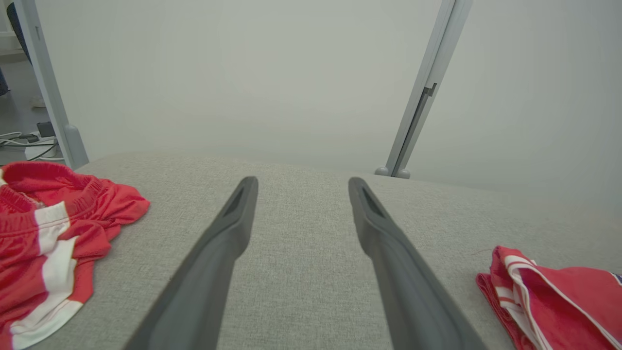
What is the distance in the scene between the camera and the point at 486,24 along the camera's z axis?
540 mm

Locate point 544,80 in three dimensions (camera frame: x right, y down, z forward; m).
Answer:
(0.616, -0.229, 0.593)

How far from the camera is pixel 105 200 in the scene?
0.251 metres

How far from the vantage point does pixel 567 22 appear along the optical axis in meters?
0.524

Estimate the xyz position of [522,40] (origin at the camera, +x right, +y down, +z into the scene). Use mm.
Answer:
(519, -311, 551)

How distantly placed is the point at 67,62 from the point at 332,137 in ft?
2.455

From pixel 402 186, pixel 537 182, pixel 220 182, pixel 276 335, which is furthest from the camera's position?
pixel 537 182

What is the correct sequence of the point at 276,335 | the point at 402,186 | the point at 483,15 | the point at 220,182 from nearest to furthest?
the point at 276,335 → the point at 220,182 → the point at 402,186 → the point at 483,15

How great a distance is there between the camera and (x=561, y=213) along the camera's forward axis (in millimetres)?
403

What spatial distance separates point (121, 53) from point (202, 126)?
26.4 centimetres

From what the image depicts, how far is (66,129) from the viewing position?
2.283ft

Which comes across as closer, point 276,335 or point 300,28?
point 276,335

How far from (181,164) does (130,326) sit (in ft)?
0.865

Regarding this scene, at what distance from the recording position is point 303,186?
0.359m

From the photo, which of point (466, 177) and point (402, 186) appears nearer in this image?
point (402, 186)

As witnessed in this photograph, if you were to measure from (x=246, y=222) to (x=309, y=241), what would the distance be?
0.612 feet

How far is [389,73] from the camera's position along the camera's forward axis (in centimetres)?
60.0

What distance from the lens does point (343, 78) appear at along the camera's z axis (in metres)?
0.609

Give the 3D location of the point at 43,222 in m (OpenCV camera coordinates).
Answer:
(-0.226, 0.046, 0.190)

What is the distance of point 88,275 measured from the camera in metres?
0.193

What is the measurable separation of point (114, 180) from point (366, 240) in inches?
14.91

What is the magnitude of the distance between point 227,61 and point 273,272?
21.88 inches
